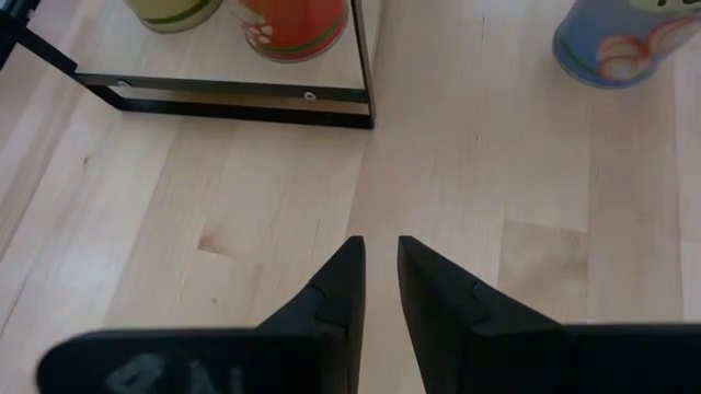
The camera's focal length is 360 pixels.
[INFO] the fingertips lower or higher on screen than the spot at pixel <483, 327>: higher
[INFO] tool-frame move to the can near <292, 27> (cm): left by 4.2, up by 7.4 and forward by 11.3
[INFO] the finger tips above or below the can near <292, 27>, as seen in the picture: below
